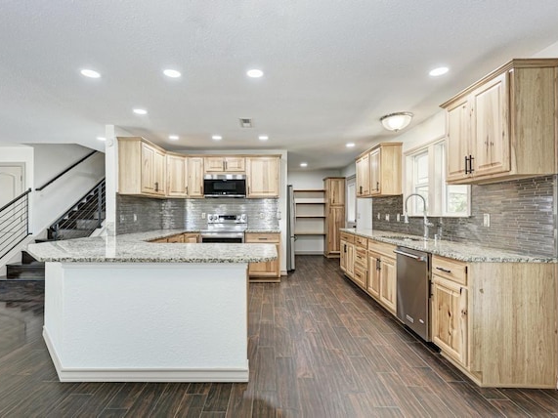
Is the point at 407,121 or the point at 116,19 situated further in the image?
the point at 407,121

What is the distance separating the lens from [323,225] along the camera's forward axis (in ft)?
28.4

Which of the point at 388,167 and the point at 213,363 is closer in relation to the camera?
the point at 213,363

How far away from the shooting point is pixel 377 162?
15.5 ft

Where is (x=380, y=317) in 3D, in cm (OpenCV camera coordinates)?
(117, 126, 351)

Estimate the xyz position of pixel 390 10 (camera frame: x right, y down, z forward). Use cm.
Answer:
(65, -116, 177)

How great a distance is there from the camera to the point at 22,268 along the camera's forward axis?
14.7 feet

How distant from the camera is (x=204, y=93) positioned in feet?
9.74

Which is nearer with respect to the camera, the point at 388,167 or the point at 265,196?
the point at 388,167

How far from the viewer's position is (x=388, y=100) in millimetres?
3253

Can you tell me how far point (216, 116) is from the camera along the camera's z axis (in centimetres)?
370

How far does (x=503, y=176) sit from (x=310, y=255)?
651cm

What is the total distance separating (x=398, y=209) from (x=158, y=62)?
3.91 meters

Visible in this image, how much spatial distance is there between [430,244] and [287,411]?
2089 millimetres

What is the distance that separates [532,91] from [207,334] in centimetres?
288

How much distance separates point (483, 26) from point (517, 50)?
0.56 m

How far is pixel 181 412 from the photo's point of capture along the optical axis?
1820 mm

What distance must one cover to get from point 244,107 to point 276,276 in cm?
299

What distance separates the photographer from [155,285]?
216cm

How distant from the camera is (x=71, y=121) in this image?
3.80 meters

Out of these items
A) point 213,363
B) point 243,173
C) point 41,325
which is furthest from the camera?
point 243,173

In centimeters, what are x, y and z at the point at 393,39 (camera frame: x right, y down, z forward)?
(78, -117, 208)

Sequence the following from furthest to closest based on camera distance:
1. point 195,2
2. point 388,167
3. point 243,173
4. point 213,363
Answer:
point 243,173 → point 388,167 → point 213,363 → point 195,2
